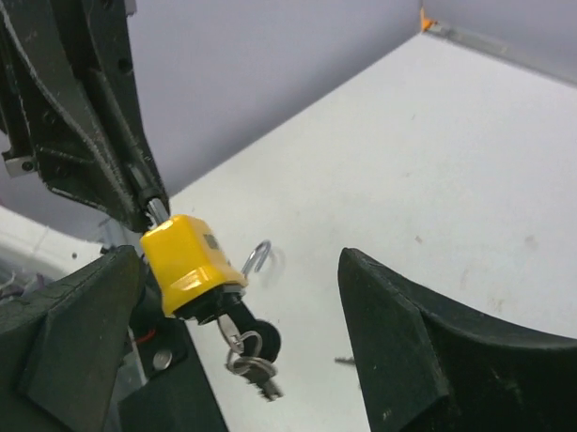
Prompt: Should the TCP slide left or right to align with the yellow padlock at (199, 282)? Answer in a sentence.
Response: From the hand's current position, the yellow padlock at (199, 282) is to the left.

Prompt: What depth does the camera see the yellow padlock at (199, 282) at? Answer in a sentence.
Response: The camera depth at the yellow padlock at (199, 282) is 151 mm.

